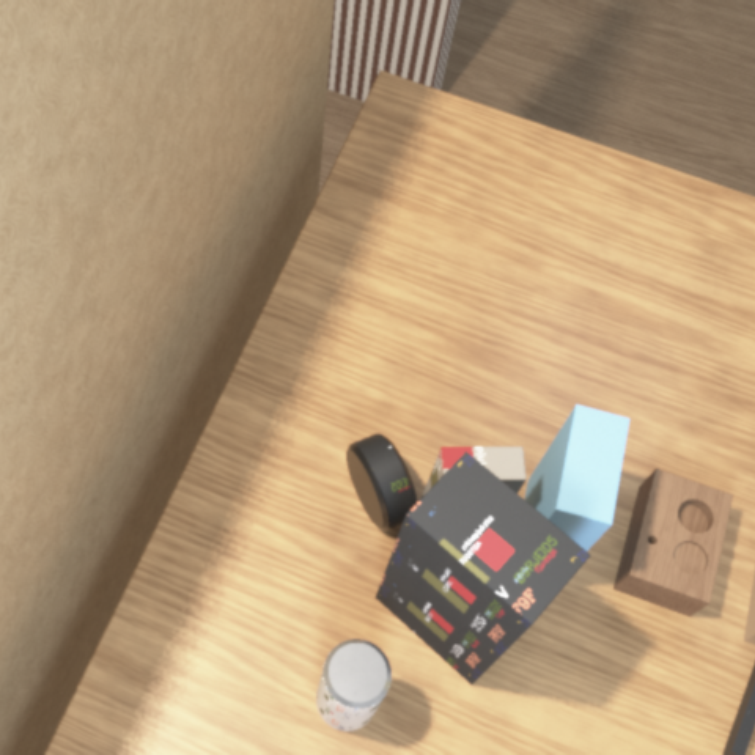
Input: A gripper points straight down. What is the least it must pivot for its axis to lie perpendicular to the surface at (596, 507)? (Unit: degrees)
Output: 0 degrees
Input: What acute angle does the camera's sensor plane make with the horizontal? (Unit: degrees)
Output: 26 degrees
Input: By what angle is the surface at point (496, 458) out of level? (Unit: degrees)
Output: 0 degrees
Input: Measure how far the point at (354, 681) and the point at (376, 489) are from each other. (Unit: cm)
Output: 18 centimetres
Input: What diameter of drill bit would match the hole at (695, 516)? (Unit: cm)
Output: 3 centimetres
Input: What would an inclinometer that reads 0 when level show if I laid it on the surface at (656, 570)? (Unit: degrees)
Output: 0 degrees
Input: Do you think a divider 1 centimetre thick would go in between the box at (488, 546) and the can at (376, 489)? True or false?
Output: True
